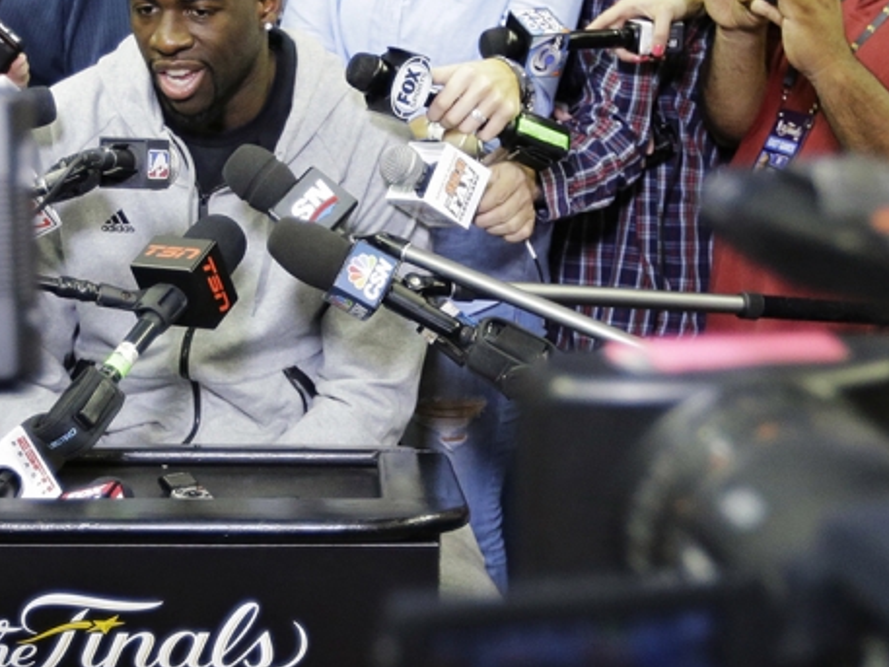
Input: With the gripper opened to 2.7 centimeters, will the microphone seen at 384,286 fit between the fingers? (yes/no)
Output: no
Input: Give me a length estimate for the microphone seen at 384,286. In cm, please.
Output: 23.3 centimeters
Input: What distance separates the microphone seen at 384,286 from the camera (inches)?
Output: 69.0 inches
